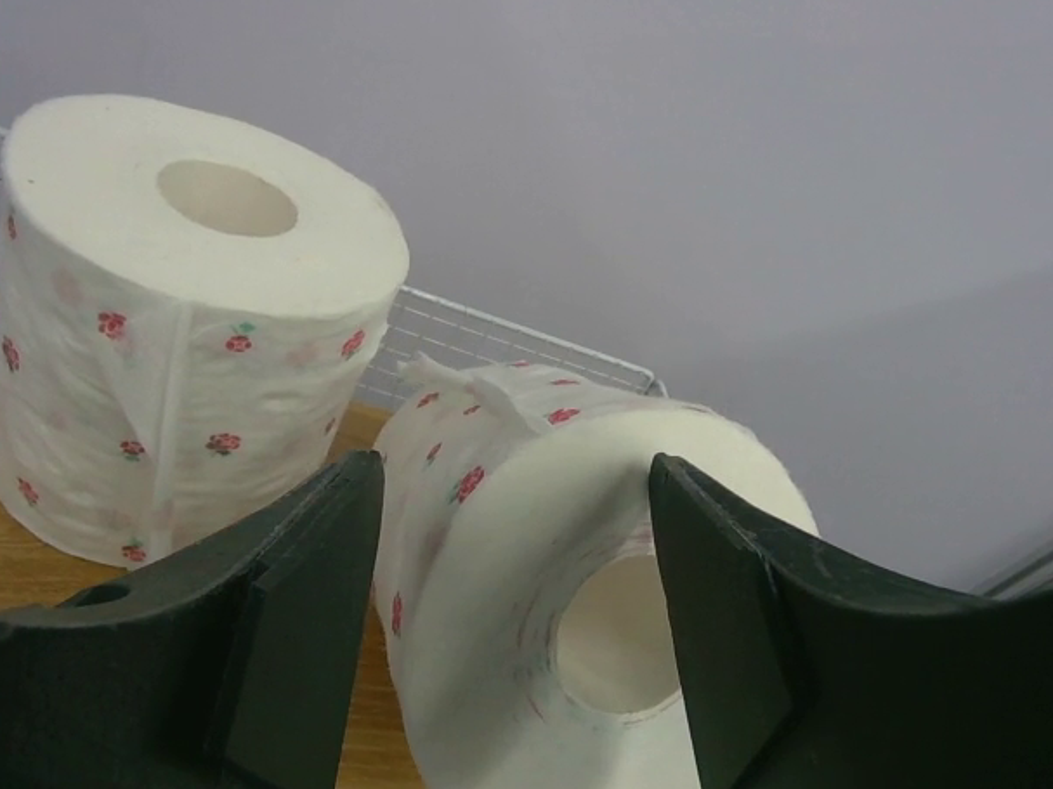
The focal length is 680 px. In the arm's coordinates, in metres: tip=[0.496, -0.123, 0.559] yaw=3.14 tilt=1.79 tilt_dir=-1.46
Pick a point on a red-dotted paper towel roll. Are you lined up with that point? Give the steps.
Red-dotted paper towel roll: at (495, 536)
Spot straight below the gripper: (515, 466)
Offset right in the picture ≈ -0.001 m
Offset up in the picture ≈ -0.013 m
Picture right, in the arm's axes = (cos(yaw), sin(yaw)) = (cos(3.14), sin(3.14)) = (-1.000, 0.002)
Picture up, in the arm's axes = (-sin(yaw), cos(yaw)) = (-0.002, -1.000)
Move = offset right · picture right + offset up · picture up = -0.001 · (-1.000, 0.002) + (-0.013) · (-0.002, -1.000) = (0.001, 0.013) m
Goal = tip + move = (0.496, -0.123) + (0.001, 0.013) = (0.497, -0.110) m
Distance to move = √(0.001² + 0.013²) = 0.013 m
Lined up (within 0.02 m)? 0.013 < 0.02, so yes
